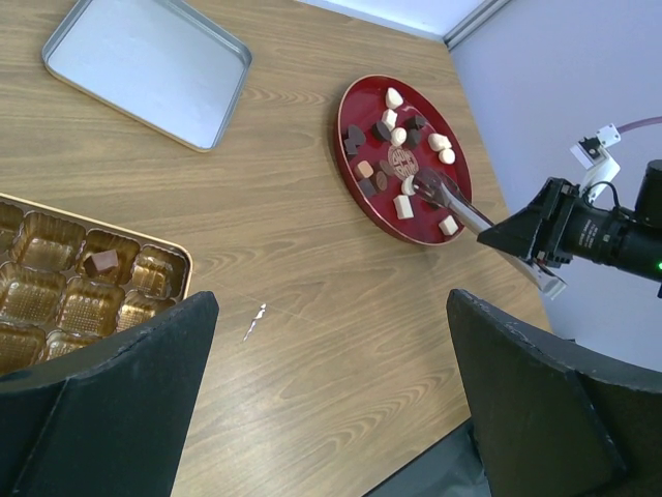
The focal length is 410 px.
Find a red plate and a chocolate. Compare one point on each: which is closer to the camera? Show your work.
Red plate: at (362, 109), depth ≈ 65.0 cm
Chocolate: at (99, 263), depth ≈ 33.6 cm
Depths: 33.6 < 65.0
Answer: chocolate
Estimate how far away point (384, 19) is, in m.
0.789
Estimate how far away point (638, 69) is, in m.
0.692
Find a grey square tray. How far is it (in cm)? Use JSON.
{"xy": [150, 57], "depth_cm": 46.2}
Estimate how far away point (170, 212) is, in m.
0.424
